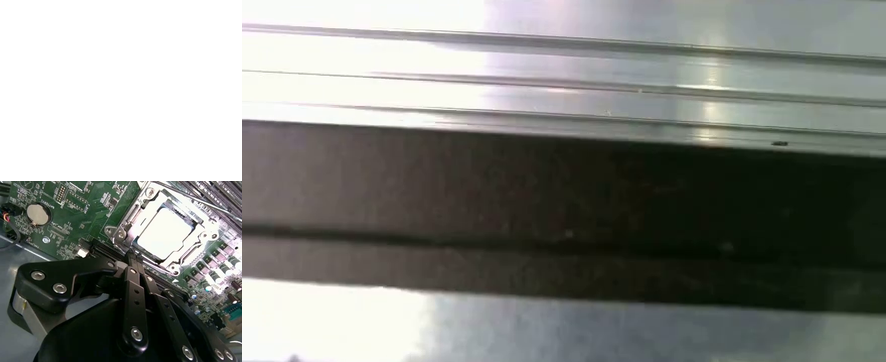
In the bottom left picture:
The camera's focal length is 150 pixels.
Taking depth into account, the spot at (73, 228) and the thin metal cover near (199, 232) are 12.6 cm apart.
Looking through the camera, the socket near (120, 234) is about 15.2 cm away.
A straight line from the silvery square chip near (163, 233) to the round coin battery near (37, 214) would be 12.3 cm long.
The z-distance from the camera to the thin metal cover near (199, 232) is 14.8 cm.
